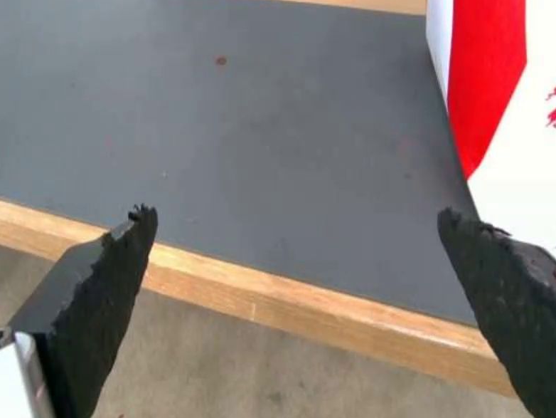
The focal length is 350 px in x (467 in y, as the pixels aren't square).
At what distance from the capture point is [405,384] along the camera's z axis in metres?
1.029

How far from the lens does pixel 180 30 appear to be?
1.565 feet

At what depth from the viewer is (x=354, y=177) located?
0.294 m

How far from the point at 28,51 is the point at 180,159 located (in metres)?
0.282

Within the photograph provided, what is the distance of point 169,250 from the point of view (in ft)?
0.784

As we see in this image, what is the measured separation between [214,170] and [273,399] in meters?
0.821

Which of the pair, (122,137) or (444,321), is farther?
(122,137)

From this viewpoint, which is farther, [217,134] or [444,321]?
[217,134]

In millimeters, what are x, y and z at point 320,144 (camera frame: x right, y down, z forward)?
(39, -45, 324)

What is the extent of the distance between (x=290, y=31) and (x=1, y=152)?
348 mm

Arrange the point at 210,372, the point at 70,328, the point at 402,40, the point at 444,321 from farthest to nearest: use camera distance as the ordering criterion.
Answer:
the point at 210,372 > the point at 402,40 > the point at 444,321 > the point at 70,328

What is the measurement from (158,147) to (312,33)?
263 millimetres

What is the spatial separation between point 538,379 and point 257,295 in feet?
0.494

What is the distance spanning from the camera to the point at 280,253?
9.41 inches

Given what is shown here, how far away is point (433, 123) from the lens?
13.65 inches

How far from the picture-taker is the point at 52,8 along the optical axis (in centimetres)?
51.7

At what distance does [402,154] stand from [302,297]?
0.159m

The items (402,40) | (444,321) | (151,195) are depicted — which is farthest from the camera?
(402,40)

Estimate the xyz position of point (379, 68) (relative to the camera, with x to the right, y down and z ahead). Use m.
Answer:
(0.121, -0.125, 0.420)

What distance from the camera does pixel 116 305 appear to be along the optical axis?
0.101 meters

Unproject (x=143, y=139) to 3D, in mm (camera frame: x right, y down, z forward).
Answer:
(-125, -49, 323)

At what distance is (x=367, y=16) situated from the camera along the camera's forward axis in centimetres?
52.1

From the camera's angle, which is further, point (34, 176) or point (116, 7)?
point (116, 7)
